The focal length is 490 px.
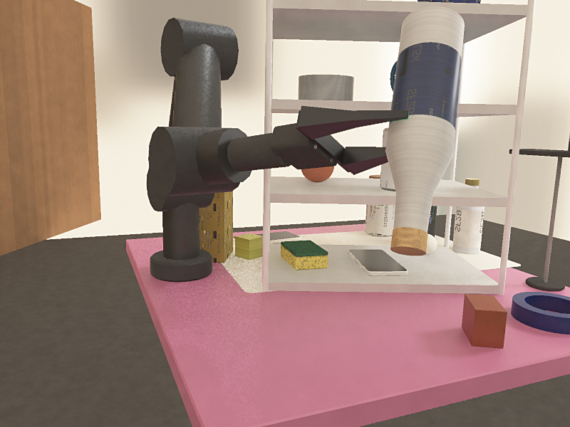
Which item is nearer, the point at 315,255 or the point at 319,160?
the point at 319,160

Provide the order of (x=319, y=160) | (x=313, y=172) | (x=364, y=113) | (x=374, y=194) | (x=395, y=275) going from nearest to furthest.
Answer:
(x=364, y=113), (x=319, y=160), (x=374, y=194), (x=395, y=275), (x=313, y=172)

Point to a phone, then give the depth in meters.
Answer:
[377,262], 0.922 meters

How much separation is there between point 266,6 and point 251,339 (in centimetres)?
49.1

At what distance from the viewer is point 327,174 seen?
93.9 centimetres

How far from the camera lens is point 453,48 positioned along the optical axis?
0.448 m

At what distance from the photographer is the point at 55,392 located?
7.204ft

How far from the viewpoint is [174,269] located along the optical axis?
85.1cm

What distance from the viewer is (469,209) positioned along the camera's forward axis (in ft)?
3.535

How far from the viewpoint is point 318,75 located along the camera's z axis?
847 millimetres

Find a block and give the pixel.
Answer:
[484,321]

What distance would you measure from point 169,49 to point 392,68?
1.472 ft

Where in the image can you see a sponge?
(304, 255)

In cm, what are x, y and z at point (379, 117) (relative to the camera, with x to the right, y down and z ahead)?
(8.4, -8.6, 43.5)

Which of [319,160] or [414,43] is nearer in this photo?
[414,43]

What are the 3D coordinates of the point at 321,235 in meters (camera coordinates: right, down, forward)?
(0.094, 0.056, 1.253)

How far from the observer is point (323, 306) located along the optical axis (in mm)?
759

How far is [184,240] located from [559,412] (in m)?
2.042

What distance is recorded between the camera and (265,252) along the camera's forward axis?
80.7 centimetres

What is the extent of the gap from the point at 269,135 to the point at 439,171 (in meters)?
0.197
